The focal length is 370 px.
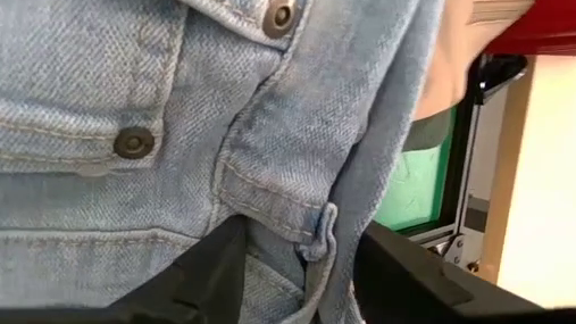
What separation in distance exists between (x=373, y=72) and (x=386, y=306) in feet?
0.195

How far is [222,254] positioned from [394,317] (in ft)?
0.132

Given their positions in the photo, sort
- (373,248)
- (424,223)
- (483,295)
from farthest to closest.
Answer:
(424,223), (373,248), (483,295)

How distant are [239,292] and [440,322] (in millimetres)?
45

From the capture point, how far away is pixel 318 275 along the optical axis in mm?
100

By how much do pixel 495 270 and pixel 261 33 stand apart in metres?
0.570

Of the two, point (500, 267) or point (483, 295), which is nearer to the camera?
point (483, 295)

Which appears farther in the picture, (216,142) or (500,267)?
(500,267)

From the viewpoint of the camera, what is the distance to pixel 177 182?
0.330 ft

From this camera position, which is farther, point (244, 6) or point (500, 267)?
point (500, 267)

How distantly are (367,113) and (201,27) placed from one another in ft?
0.162

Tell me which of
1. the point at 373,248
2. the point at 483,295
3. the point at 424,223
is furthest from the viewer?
the point at 424,223

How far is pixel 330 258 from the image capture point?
98mm

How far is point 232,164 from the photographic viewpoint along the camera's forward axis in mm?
103

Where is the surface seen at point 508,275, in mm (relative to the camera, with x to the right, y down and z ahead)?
(325, 168, 558)

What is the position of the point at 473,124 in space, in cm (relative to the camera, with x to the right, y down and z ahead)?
(20.8, -4.2, 43.2)

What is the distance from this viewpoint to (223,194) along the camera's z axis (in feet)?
0.341

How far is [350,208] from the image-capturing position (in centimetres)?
10.0

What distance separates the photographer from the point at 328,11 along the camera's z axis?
0.337 ft

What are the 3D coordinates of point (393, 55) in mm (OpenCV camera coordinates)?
(28, -29, 104)

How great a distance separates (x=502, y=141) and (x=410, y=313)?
51.0 centimetres

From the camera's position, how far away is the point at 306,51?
4.09 inches

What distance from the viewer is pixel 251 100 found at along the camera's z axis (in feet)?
0.334
